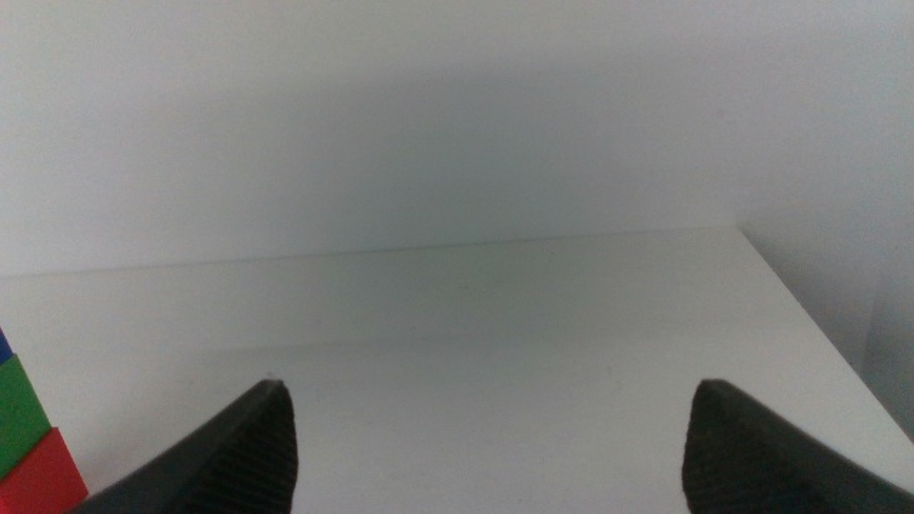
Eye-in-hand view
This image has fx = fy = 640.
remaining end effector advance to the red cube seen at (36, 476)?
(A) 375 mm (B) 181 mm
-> B
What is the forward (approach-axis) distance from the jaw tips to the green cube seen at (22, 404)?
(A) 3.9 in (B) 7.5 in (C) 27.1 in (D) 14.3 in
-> B
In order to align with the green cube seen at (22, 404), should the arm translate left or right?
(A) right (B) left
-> B
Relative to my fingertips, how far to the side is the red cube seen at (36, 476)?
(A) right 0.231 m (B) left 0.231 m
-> B
